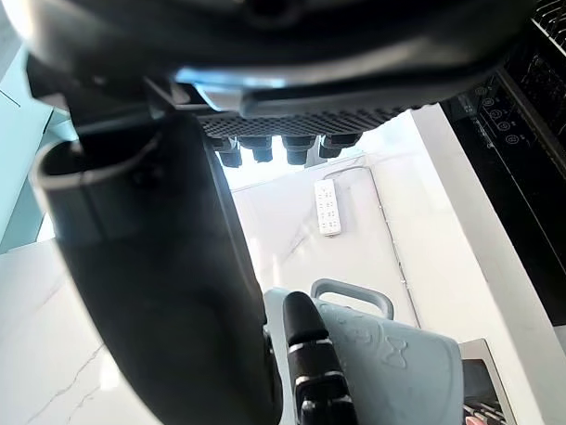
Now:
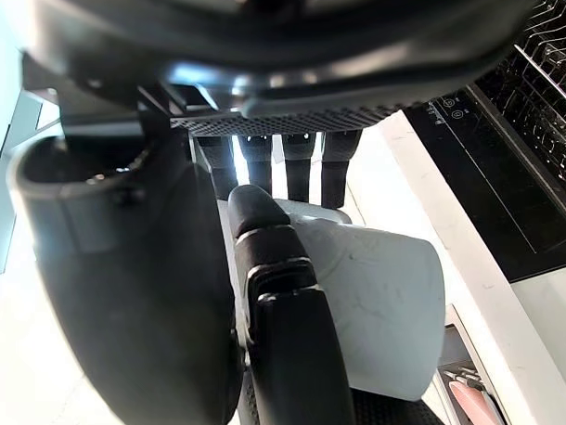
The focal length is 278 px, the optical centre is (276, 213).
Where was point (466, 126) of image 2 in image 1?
[520, 152]
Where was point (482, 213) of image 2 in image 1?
[529, 247]
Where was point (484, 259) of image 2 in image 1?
[528, 297]
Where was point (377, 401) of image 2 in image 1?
out of view
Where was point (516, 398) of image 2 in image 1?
out of view
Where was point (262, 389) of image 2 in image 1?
out of view
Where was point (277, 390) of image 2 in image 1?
out of view
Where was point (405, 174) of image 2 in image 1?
[448, 196]
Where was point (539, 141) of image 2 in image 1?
out of view
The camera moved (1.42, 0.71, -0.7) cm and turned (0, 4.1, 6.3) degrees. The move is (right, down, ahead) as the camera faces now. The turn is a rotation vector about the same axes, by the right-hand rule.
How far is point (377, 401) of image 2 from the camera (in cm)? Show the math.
Same point in image 1: out of view, so can't triangulate
Depth by eye ≈ 8.1 cm
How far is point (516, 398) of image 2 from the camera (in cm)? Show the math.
Same point in image 1: out of view, so can't triangulate
Depth by eye ≈ 24.9 cm
